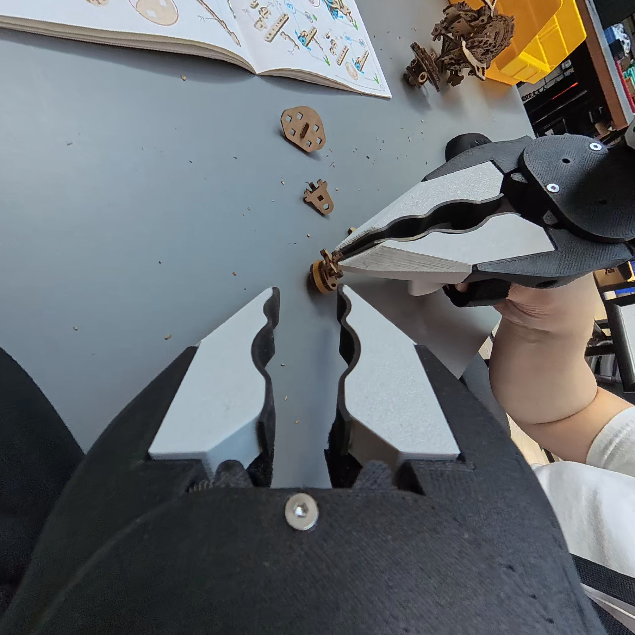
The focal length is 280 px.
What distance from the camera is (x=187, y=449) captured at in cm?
6.4

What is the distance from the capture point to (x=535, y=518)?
0.177 ft

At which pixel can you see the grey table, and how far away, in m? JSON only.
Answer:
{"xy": [118, 232], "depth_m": 0.117}

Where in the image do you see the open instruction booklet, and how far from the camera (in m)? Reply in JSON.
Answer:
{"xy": [177, 20], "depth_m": 0.138}

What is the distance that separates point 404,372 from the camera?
0.09 m

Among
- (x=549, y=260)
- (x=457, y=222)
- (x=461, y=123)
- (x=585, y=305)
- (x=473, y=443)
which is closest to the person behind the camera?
(x=473, y=443)

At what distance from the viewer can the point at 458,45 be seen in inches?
12.89

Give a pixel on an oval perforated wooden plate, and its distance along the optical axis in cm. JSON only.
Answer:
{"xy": [303, 128], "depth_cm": 18.1}

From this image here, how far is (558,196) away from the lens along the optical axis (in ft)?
0.48

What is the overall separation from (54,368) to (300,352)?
0.10 m

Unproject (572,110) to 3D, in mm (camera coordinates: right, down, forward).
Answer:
(1966, -1605, 2234)

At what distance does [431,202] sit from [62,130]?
0.558 ft

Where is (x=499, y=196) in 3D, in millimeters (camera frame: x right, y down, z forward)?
(96, -64, 152)

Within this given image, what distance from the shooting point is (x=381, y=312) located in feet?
0.68

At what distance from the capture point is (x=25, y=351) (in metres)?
0.09

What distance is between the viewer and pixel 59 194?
0.352ft

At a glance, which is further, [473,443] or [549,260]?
[549,260]

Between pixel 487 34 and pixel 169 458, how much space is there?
493 mm

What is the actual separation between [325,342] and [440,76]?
390 millimetres

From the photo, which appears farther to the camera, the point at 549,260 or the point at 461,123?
the point at 461,123
